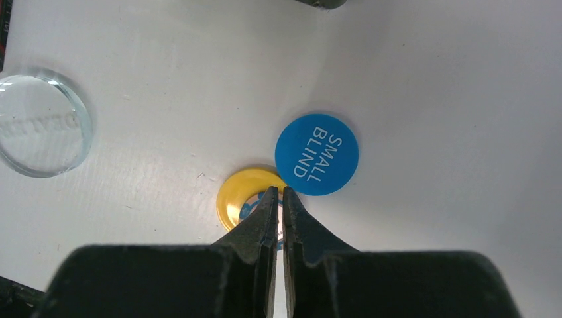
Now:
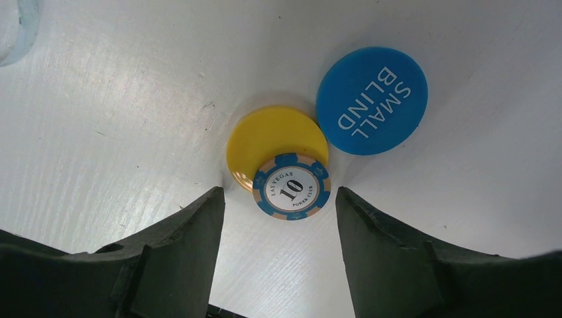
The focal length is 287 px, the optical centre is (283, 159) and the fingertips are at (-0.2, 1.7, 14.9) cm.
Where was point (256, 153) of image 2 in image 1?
[238, 206]
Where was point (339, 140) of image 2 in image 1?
[299, 186]
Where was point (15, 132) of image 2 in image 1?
[74, 214]
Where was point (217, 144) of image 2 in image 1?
[210, 203]
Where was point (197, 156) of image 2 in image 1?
[197, 215]
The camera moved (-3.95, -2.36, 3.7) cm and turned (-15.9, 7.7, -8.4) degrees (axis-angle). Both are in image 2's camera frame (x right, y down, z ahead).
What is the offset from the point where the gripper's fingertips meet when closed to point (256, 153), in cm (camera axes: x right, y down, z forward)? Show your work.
Same point in image 1: (238, 206)
Lens distortion: small
With the camera's turn undone = (238, 206) rotated by (15.9, -7.7, 8.4) degrees = (197, 116)
Parallax in x = 197 - 256 = -59 px
Pixels from centre = 197 - 283 = -86 px
Depth = (focal length * move right - pixels from centre * move ahead) / parallax = (287 * (-3.95) - (-86) * 3.7) / (-59) = (-1133.65 - (-318.2)) / (-59) = -815.45 / (-59) = 13.8 cm
Right of the camera = (x - centre x) * depth / focal length = (256 - 283) * 13.8 / 287 = -1.3 cm
Down from the camera = (y - centre y) * depth / focal length = (153 - 159) * 13.8 / 287 = -0.3 cm
From the fingertips = (right, down, depth) - fingertips = (-1.3, -0.3, 13.8) - (-0.2, 1.7, 14.9) = (-1.1, -2.0, -1.1) cm
Would closing now pinch that exact spot? no
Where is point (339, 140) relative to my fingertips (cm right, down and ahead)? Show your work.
Same point in image 1: (299, 186)
Lens distortion: small
With the camera's turn undone = (299, 186) rotated by (15.9, -7.7, 8.4) degrees = (262, 105)
Parallax in x = 262 - 339 = -77 px
Pixels from centre = 262 - 283 = -21 px
Depth = (focal length * move right - pixels from centre * move ahead) / parallax = (287 * (-3.95) - (-21) * 3.7) / (-77) = (-1133.65 - (-77.7)) / (-77) = -1055.95 / (-77) = 13.7 cm
Right of the camera = (x - centre x) * depth / focal length = (339 - 283) * 13.7 / 287 = 2.7 cm
Down from the camera = (y - centre y) * depth / focal length = (140 - 159) * 13.7 / 287 = -0.9 cm
From the fingertips = (right, down, depth) - fingertips = (2.7, -0.9, 13.7) - (-0.2, 1.7, 14.9) = (2.9, -2.6, -1.2) cm
Would closing now pinch that exact spot? no
